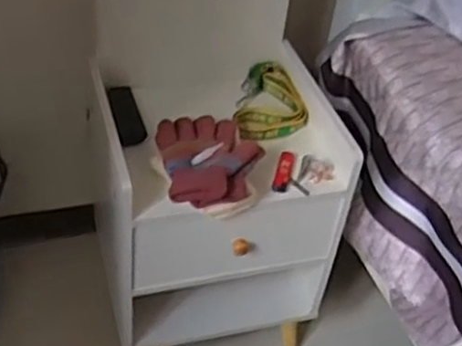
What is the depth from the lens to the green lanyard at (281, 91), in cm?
104.2
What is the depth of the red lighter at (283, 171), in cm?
94.2
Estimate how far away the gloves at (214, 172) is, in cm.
89.7
